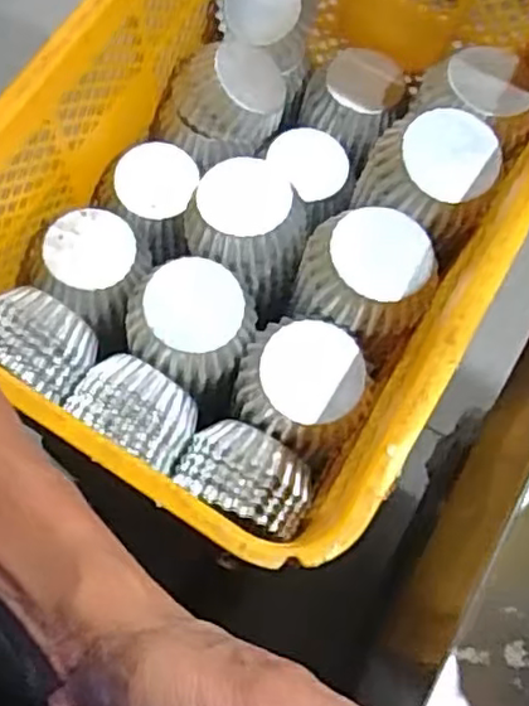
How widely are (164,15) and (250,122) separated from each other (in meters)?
0.120

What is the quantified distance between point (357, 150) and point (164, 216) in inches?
8.49

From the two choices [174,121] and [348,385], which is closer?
[348,385]

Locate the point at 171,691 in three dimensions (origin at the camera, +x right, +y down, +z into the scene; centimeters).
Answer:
(-2.8, 9.8, 22.7)

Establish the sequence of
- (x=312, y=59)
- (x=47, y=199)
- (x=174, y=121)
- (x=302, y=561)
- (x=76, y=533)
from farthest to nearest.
(x=312, y=59)
(x=174, y=121)
(x=47, y=199)
(x=302, y=561)
(x=76, y=533)

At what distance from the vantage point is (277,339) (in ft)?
1.876

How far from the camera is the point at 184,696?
0.741ft

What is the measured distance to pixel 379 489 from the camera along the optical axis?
1.552 ft

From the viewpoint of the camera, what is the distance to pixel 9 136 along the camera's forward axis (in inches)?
20.96

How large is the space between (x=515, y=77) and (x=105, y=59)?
14.13 inches

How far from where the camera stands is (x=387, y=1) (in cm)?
72.8

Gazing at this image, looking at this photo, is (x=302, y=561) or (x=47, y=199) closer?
(x=302, y=561)

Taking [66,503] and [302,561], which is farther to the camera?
[302,561]

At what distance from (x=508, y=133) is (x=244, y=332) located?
0.306 meters

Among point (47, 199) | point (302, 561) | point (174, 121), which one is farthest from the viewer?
point (174, 121)

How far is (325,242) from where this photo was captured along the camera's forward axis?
1.912 feet

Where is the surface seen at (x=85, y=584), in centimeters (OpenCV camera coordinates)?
(-6.1, 7.8, 26.0)

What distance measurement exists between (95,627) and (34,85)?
40.9cm

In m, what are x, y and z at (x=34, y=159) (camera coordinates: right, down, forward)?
(-0.177, -0.149, 0.571)

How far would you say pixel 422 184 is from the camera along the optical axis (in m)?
0.603

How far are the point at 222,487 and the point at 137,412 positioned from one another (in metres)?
0.082

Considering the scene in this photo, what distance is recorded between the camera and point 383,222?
1.948ft

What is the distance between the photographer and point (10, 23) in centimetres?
152.4
